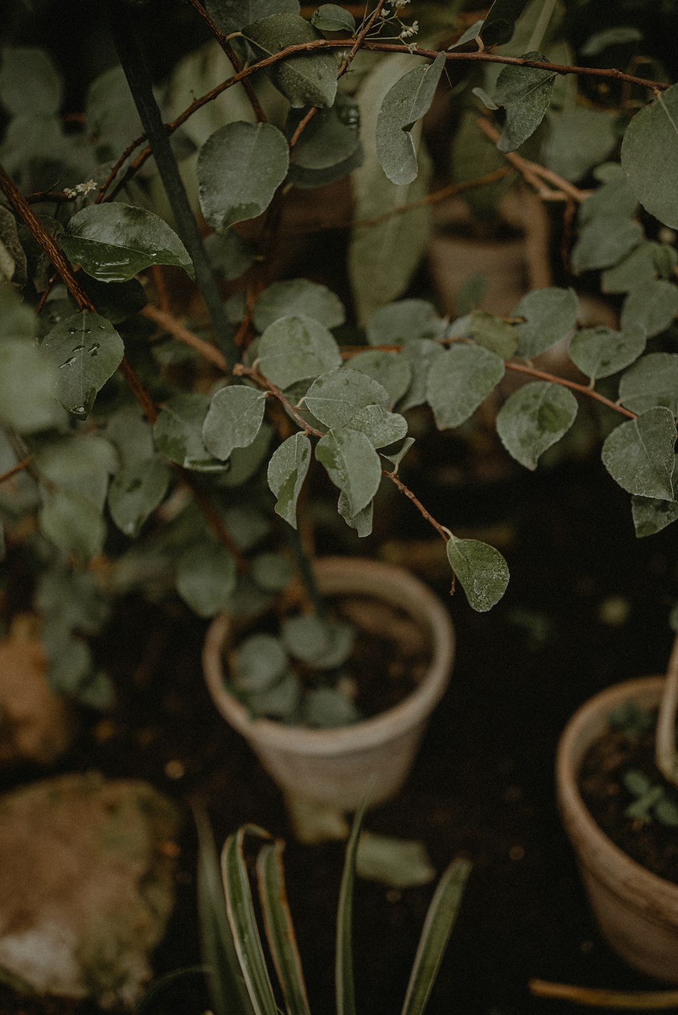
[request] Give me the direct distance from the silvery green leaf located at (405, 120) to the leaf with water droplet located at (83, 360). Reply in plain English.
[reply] Just about 16.8 cm.
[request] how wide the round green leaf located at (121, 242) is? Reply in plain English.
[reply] Somewhere near 3.3 cm.
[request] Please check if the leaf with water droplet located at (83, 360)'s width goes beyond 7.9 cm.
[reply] Nope
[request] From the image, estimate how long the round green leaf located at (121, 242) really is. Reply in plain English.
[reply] Best guess, 5.2 cm.
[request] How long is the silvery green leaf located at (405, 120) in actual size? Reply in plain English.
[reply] It measures roughly 5.6 cm.
